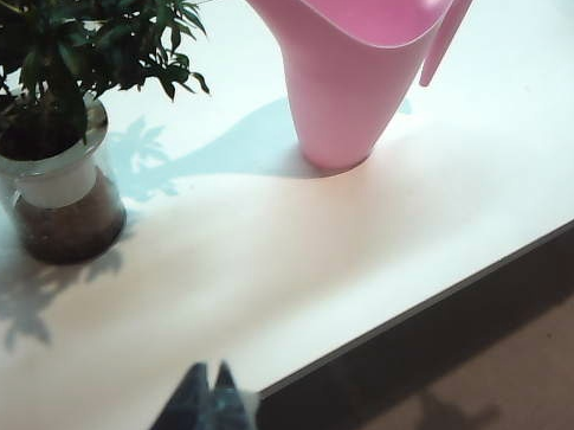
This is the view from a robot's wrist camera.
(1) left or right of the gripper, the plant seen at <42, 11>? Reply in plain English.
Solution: Measured against the claw, the plant seen at <42, 11> lies left.
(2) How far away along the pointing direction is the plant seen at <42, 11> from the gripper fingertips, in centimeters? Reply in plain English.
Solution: The gripper's remaining advance to be level with the plant seen at <42, 11> is 24 centimeters.
